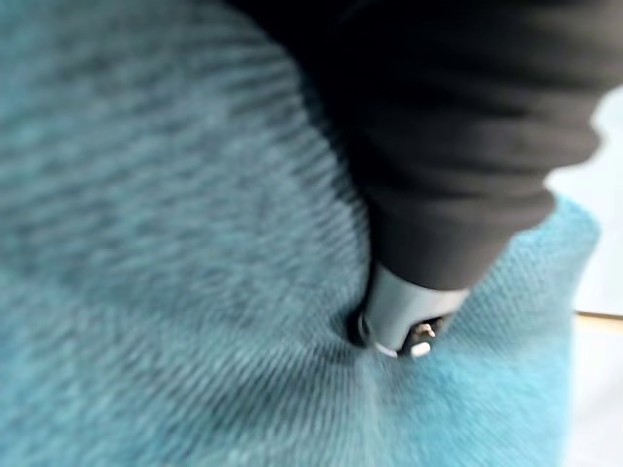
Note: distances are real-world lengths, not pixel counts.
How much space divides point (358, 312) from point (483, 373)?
0.047 meters

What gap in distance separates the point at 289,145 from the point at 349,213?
0.82 inches

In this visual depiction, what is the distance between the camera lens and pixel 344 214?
0.217 ft

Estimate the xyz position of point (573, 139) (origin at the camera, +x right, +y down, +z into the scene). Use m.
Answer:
(0.044, -0.018, 0.051)

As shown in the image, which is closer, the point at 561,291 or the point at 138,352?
the point at 138,352

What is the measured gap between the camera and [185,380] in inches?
2.05

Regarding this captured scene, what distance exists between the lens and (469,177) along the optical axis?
5.3cm

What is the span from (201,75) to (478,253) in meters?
0.061

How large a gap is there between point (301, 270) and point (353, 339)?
0.029 metres

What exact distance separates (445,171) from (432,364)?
6.3 cm

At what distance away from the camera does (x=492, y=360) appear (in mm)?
92

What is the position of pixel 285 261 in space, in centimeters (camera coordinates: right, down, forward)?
(-0.7, 0.4, 6.2)

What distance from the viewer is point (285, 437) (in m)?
0.061

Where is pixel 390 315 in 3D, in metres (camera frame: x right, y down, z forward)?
(0.018, 0.019, 0.076)

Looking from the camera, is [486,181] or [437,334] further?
[437,334]

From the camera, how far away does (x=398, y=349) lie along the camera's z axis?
80mm

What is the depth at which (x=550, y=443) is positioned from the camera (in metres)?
0.100

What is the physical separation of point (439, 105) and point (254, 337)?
0.183ft

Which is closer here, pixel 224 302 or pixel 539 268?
pixel 224 302

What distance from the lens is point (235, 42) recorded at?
0.048 metres

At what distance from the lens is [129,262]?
0.150 feet
